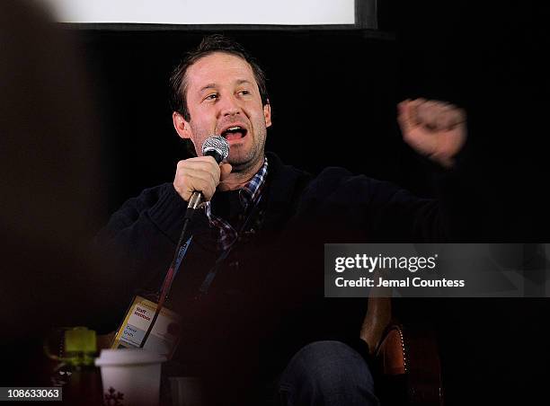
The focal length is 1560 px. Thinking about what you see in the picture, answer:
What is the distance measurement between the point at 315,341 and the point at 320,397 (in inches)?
16.1

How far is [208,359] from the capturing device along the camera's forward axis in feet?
14.4

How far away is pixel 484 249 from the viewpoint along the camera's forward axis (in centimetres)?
454

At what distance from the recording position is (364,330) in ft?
14.6

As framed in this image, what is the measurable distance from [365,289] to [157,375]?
66 cm

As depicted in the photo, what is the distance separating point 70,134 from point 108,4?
0.40 meters

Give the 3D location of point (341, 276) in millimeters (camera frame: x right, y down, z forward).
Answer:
(190, 211, 4484)

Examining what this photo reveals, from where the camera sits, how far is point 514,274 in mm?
4562

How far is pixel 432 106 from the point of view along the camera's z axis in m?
4.46

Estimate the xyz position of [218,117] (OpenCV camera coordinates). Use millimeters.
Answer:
(-163, -249, 4527)

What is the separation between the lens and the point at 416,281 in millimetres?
4520

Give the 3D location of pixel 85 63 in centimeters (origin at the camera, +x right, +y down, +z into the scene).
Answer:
(-56, -41, 459)

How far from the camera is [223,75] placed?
4582mm

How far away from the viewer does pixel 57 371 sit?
443 cm

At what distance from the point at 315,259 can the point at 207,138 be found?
1.54ft

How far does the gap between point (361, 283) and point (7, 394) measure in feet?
3.48

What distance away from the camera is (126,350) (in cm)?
432

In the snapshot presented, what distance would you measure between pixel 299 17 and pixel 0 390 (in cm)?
140
